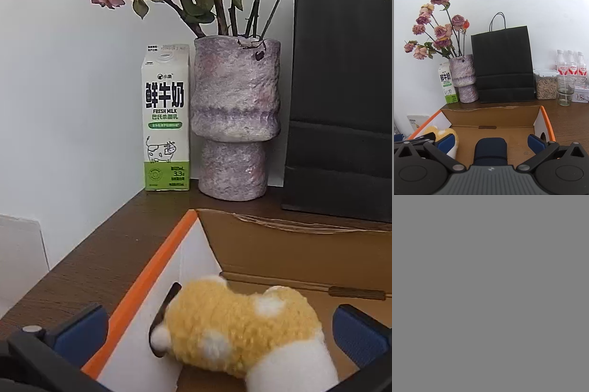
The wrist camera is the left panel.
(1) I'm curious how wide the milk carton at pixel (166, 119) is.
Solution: 72 mm
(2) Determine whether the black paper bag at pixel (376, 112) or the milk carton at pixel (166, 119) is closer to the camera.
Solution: The black paper bag
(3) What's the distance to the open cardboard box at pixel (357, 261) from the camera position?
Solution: 312 mm
